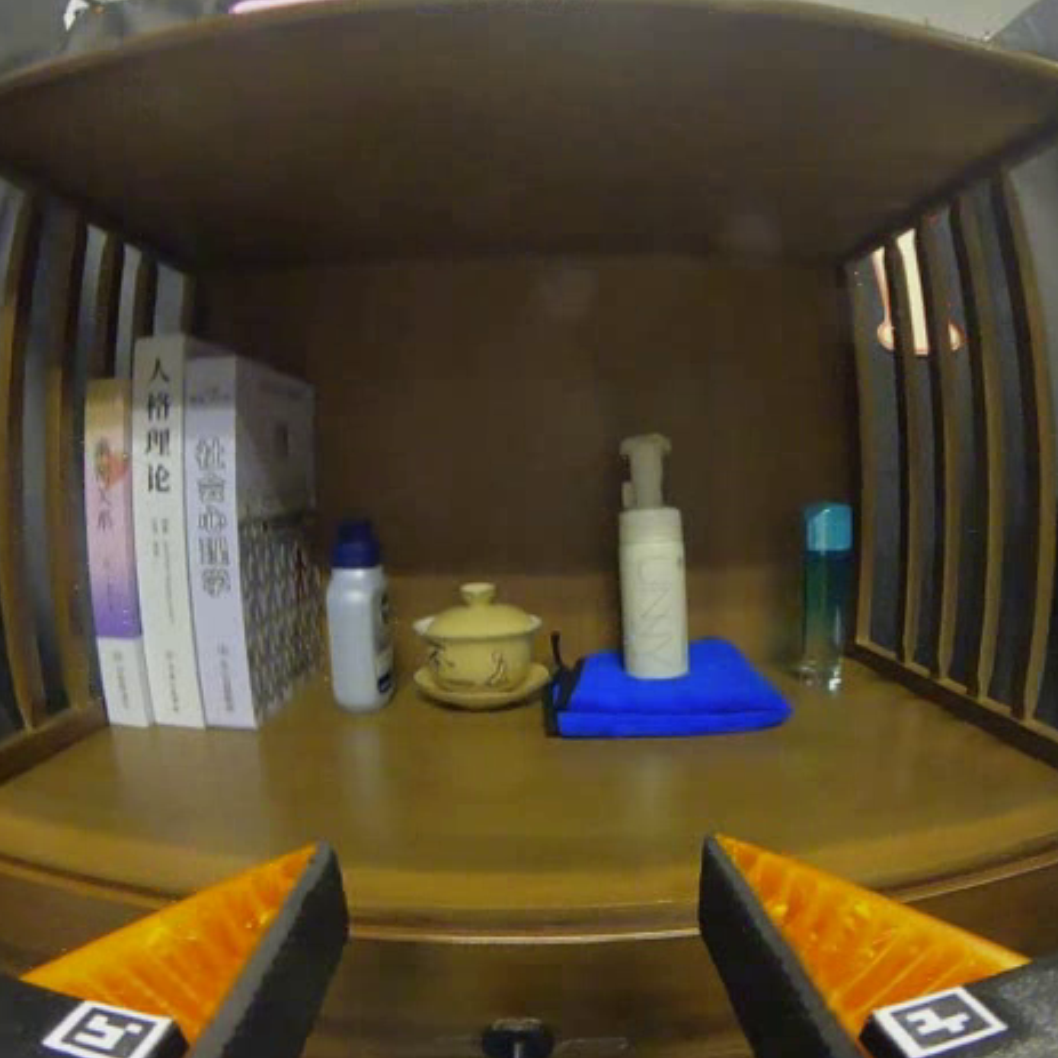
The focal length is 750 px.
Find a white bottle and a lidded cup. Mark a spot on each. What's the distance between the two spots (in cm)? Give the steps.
White bottle: pixel (359, 618), depth: about 45.0 cm
Lidded cup: pixel (478, 645), depth: about 44.8 cm
Offset across the image: about 7.5 cm
Depth offset = 45.0 - 44.8 = 0.2 cm
Straight-line distance = sqrt(offset across the image^2 + depth offset^2) = sqrt(7.5^2 + 0.2^2) = 7.5 cm
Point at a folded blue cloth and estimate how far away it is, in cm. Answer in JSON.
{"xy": [672, 695], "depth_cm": 42.4}
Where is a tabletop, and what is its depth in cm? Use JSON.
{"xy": [513, 816], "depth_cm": 31.0}
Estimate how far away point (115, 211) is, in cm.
38.2
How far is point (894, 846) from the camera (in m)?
0.249
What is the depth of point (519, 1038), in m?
0.218
